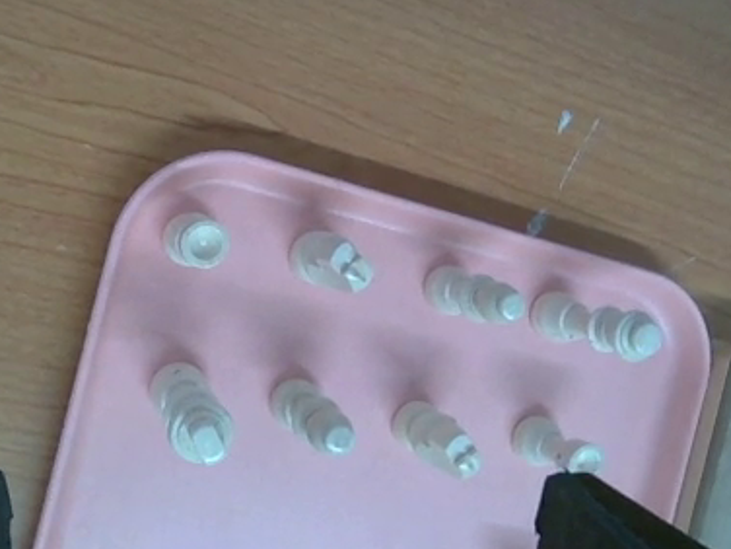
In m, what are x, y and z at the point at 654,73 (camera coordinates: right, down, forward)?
(0.106, -0.075, 0.292)

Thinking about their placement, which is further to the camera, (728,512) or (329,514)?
(728,512)

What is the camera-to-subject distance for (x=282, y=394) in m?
0.240

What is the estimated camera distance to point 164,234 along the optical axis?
8.81 inches

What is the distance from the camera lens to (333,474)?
0.255m

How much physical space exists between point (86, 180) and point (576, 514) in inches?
6.98

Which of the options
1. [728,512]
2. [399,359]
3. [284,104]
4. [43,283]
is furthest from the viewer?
[728,512]

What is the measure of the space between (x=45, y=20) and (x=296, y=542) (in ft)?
0.596

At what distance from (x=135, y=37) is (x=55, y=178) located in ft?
0.159

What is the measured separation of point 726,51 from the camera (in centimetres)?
30.3

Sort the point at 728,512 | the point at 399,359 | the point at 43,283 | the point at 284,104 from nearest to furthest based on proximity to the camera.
the point at 43,283, the point at 284,104, the point at 399,359, the point at 728,512

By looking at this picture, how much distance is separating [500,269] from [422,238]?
3.2 cm

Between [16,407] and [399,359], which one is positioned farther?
[399,359]

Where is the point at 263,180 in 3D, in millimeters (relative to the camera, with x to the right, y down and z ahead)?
(-32, -29, 232)

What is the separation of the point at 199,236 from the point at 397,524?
0.128m

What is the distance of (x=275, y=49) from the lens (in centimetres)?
23.6

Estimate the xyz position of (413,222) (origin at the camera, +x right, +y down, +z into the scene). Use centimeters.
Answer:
(1.5, -1.7, 25.4)

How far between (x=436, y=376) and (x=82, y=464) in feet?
0.392

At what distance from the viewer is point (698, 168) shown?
304mm

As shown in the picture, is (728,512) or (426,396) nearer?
(426,396)

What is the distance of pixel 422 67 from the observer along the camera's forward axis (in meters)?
0.256

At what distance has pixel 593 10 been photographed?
0.279 metres

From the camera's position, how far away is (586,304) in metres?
0.287
